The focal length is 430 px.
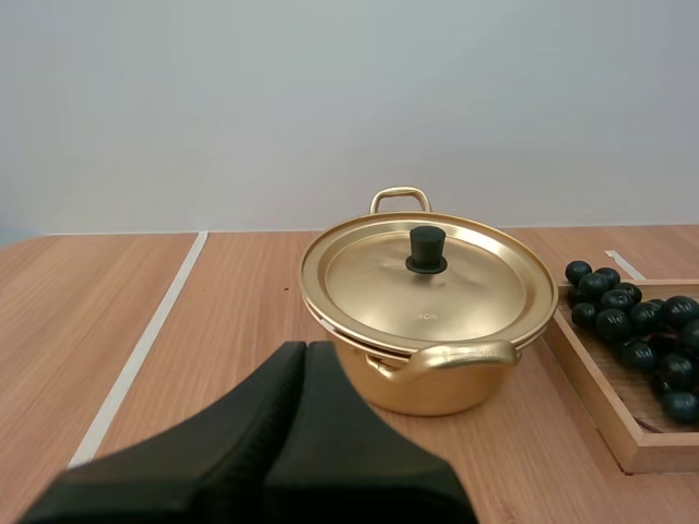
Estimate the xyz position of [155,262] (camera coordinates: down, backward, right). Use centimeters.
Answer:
(0.2, -43.8, -20.9)

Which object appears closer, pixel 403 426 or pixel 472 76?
pixel 403 426

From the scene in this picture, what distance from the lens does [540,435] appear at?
0.264m

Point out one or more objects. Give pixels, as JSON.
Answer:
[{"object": "lidded golden metal pot", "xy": [428, 377]}]

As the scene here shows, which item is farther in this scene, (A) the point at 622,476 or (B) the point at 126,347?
(B) the point at 126,347

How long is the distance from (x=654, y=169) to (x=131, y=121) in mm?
568

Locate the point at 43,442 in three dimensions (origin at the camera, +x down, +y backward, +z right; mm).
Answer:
(111, -257, -192)

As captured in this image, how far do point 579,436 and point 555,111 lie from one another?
324 mm

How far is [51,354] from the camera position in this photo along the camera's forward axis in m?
0.322

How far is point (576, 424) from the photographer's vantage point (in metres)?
0.270

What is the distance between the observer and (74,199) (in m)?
0.468

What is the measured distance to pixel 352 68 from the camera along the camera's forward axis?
407mm

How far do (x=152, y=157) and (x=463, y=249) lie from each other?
0.339m

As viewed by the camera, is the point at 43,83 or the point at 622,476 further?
the point at 43,83

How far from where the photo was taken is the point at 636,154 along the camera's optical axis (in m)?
0.466

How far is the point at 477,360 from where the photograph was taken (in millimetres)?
208

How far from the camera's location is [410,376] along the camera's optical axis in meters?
0.224

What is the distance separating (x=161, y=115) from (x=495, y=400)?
40.1cm
